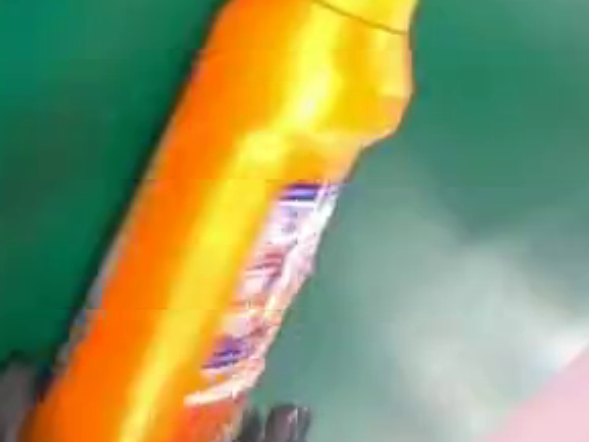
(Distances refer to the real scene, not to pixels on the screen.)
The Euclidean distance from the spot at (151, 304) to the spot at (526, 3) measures 27 cm.
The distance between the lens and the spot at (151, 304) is 31 cm.
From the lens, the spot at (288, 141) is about 29 cm away.
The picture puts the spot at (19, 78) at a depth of 27 cm.
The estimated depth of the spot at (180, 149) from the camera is 31 cm.
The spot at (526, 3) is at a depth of 46 cm.
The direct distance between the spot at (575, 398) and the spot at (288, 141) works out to 143 cm.
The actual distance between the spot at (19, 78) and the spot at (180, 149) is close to 6 cm.
